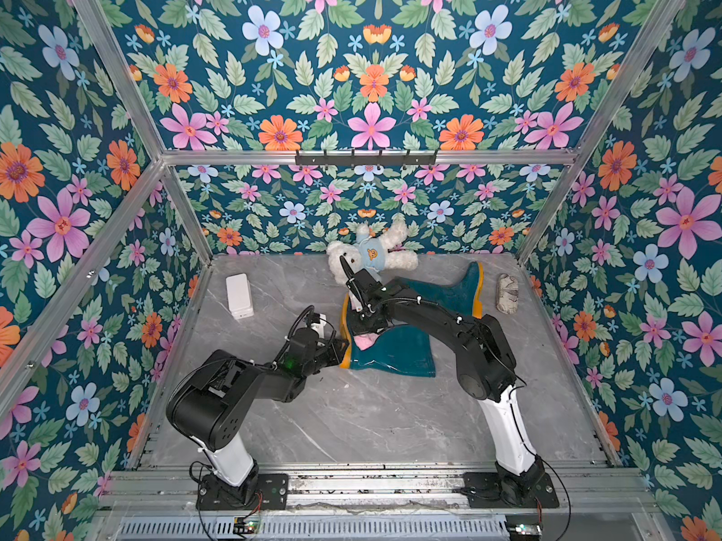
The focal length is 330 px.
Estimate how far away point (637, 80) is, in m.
0.778
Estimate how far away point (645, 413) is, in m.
0.772
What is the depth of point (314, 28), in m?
0.724
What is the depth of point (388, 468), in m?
0.801
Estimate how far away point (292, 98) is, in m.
0.836
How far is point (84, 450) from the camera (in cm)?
70.9
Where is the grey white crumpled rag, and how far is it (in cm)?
(506, 291), 107.6 cm
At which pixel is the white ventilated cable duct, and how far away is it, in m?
(126, 529), 0.713 m
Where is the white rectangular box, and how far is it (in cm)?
(238, 286), 107.5 cm
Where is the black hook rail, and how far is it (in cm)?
(380, 159), 93.5 cm
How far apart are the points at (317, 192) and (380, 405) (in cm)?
67.5
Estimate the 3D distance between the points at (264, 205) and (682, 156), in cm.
104.6
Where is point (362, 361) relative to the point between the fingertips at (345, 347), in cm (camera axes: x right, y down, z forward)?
4.6, 3.3, -3.0
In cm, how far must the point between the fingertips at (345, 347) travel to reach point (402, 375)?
17.8
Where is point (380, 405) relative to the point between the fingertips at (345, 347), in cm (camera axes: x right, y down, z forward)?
9.2, 14.2, -5.9
